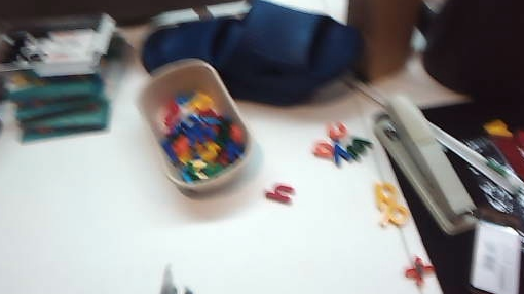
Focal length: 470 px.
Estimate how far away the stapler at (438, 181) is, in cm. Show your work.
Physical span: about 16.0 cm
Edge pixels: (385, 104), (472, 229)
Span in pixels = sqrt((472 - 385)^2 + (229 - 104)^2) = 152 px
Distance = focal length * physical span / span in pixels = 470 * 16.0 / 152 = 49.5 cm
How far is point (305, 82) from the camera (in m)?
0.59
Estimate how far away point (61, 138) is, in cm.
66.1
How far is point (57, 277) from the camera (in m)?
0.52
